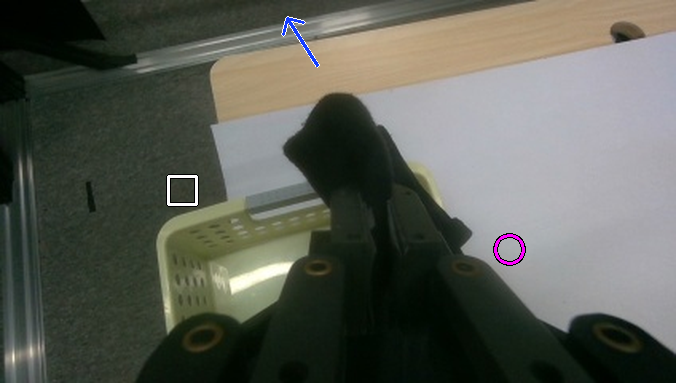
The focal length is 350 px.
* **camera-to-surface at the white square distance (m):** 1.045
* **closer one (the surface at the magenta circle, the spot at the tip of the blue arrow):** surface at the magenta circle
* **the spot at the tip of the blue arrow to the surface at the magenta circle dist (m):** 1.218
